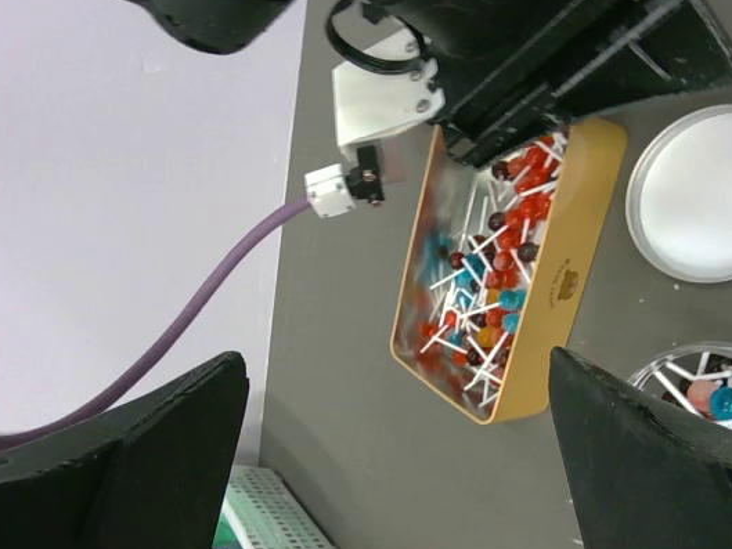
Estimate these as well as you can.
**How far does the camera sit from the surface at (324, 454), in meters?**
approx. 0.596m

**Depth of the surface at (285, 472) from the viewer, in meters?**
approx. 0.679m

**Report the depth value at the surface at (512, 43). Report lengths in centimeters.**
approx. 19.0cm

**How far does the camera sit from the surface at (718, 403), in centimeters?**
approx. 21.7cm

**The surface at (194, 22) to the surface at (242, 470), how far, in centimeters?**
approx. 57.1cm

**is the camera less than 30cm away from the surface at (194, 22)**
yes

